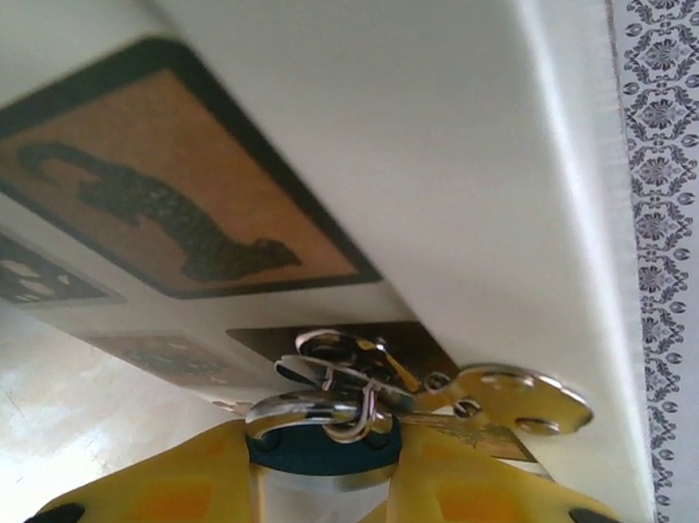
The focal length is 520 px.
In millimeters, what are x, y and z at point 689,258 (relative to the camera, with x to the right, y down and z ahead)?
(362, -3, 566)

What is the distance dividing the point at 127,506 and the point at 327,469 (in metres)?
0.03

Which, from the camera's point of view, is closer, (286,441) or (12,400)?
(286,441)

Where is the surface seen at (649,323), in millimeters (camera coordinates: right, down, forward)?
(337, 69, 595)

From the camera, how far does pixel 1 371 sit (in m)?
0.10

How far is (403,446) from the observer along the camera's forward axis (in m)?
0.08

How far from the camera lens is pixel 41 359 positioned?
0.11 metres

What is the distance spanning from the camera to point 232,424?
0.09 metres

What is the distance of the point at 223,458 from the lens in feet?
0.25

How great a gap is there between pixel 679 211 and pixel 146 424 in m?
0.60

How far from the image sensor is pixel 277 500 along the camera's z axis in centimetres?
18.1

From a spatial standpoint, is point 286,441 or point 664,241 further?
point 664,241

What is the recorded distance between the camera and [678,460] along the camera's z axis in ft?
1.98

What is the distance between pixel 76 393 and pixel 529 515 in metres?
0.10

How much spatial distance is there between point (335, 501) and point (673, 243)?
0.52 metres

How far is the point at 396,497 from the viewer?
70 mm

